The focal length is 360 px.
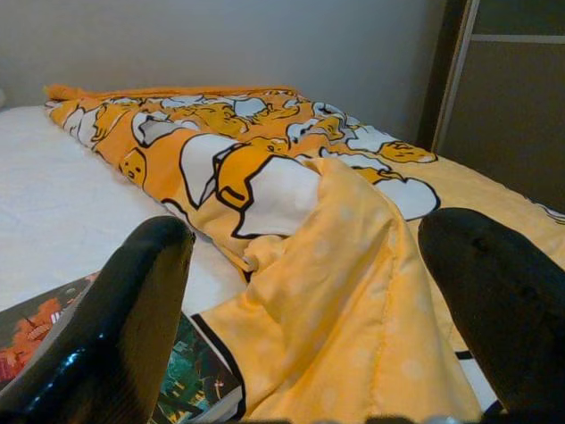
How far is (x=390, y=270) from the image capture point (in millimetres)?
240

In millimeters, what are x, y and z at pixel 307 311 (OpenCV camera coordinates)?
(16, 64, 231)

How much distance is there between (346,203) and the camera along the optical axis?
0.264 m

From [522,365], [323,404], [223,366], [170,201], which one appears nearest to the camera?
[522,365]

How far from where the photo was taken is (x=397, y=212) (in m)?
0.273

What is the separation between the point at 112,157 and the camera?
2.063 ft

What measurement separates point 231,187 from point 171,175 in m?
0.136

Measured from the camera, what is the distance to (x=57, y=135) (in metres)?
0.792

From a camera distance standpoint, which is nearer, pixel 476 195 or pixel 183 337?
pixel 183 337

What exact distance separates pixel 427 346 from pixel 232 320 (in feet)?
0.458

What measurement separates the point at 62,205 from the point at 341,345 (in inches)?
18.28

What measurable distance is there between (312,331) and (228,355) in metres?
0.072

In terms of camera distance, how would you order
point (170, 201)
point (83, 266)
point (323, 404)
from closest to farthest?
point (323, 404), point (83, 266), point (170, 201)

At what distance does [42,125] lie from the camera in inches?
33.56

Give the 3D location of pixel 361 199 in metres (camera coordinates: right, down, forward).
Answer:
(0.060, -0.010, 0.270)

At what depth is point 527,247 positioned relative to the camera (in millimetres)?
73

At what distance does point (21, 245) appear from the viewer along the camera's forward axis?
0.417 meters

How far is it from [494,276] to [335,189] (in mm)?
211

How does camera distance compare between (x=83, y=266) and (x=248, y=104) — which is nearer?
(x=83, y=266)

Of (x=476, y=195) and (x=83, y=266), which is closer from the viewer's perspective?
(x=83, y=266)

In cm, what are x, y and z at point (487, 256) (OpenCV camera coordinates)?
(4.4, 0.9, 7.6)

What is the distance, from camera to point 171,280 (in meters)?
0.086

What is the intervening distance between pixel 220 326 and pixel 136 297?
225 millimetres
